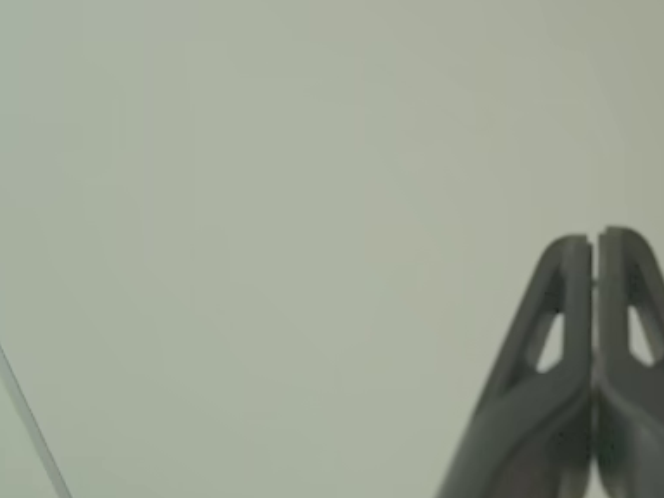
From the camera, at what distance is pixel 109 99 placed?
74.3 cm

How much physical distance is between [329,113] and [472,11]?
14.6 centimetres

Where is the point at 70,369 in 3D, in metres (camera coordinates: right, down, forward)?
(-0.246, 0.115, 0.952)

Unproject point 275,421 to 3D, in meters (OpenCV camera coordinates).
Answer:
(-0.052, 0.173, 0.931)

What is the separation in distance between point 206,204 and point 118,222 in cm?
8.3

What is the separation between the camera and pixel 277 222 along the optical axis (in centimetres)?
78.1

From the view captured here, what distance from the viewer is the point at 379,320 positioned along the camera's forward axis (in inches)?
32.28

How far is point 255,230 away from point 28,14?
23.8cm

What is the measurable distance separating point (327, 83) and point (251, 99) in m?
0.063

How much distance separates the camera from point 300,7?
0.660 m

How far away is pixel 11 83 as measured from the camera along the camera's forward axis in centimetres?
75.8

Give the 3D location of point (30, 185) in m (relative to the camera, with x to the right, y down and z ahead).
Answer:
(-0.247, -0.057, 0.819)

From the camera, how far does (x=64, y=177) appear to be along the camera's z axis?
2.631ft

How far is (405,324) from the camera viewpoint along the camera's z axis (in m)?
0.816

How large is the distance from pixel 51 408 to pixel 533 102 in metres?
0.609

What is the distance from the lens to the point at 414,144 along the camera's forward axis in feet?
2.322

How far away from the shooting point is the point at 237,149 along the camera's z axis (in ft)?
2.442

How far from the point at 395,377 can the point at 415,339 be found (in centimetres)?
5.4
